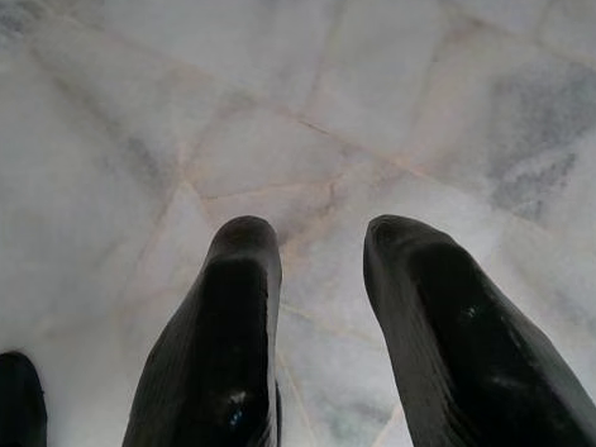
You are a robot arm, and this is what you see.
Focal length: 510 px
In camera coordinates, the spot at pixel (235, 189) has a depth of 0.69 m.
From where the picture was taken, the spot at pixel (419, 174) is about 0.71 m away.
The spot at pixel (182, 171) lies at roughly 0.69 m from the camera.
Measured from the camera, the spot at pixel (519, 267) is 0.70 m away.
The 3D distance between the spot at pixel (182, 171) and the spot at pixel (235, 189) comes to 0.08 m.
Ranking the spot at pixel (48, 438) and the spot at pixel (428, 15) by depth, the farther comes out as the spot at pixel (428, 15).
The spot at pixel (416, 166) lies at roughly 0.71 m from the camera.
